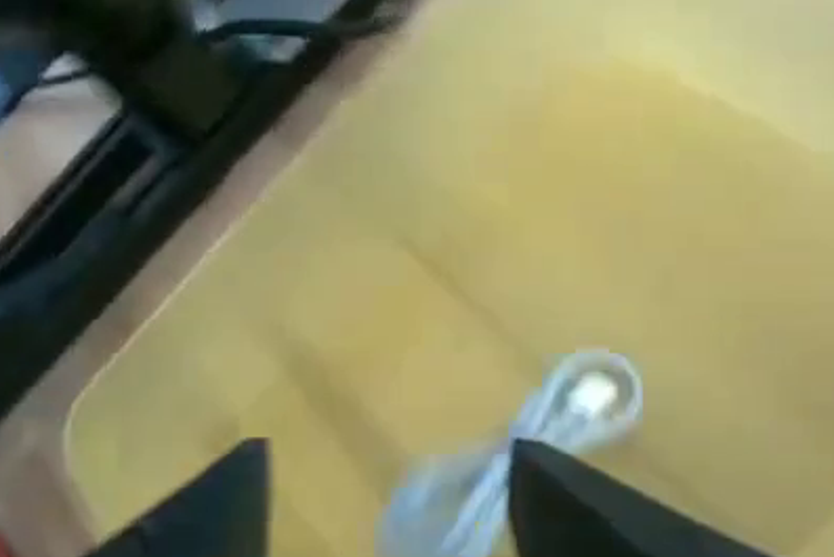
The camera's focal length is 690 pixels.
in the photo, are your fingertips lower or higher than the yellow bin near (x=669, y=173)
lower
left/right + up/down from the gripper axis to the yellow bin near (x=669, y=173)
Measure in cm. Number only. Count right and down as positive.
(11, -3)
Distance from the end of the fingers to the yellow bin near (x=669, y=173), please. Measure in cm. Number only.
19
